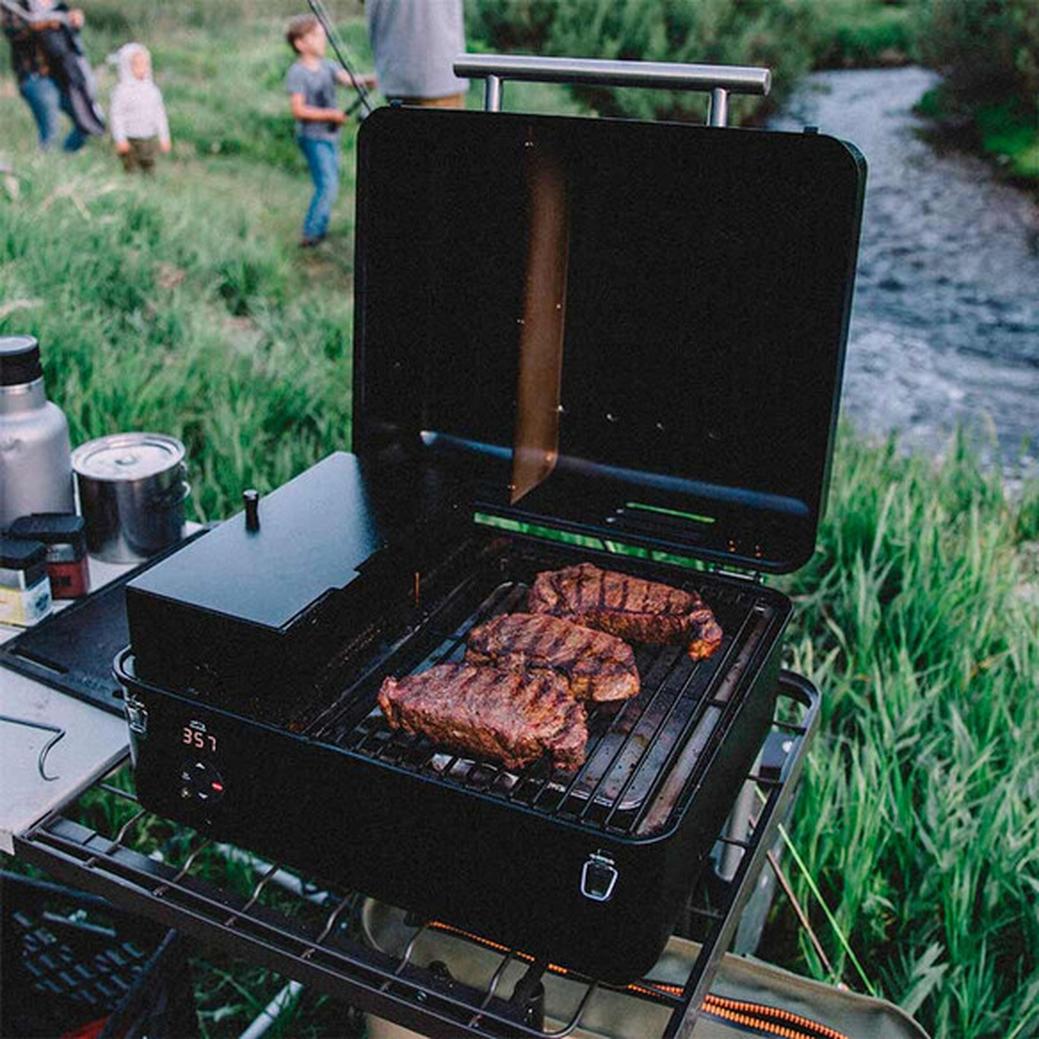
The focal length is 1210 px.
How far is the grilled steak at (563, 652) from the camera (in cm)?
174.1
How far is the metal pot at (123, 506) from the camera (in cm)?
235.2
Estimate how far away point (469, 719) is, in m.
1.578
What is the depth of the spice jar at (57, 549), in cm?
217.8
